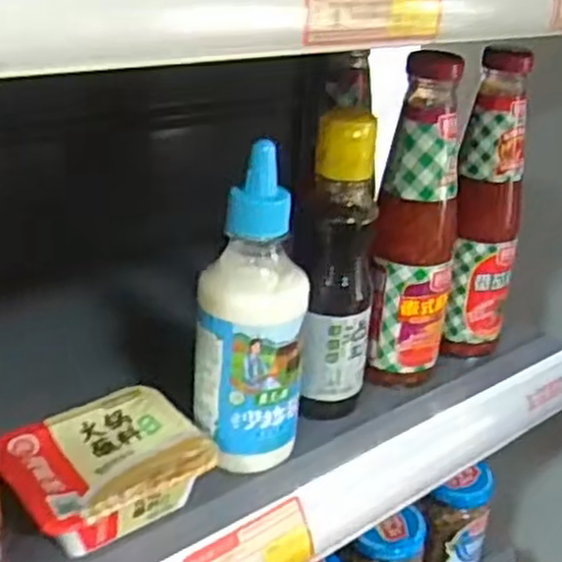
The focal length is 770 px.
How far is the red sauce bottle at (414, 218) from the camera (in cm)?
47.8
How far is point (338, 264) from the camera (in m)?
0.43
